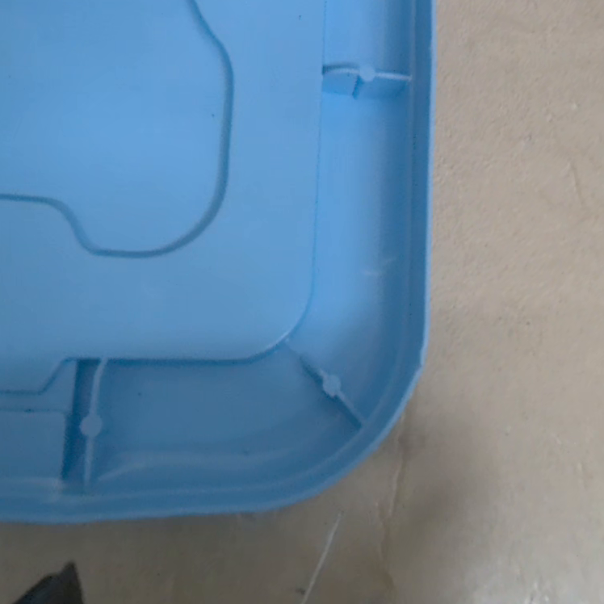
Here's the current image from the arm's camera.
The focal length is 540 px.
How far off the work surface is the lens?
It's 12.7 centimetres up.
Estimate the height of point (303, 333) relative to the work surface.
Its height is 0.0 centimetres.
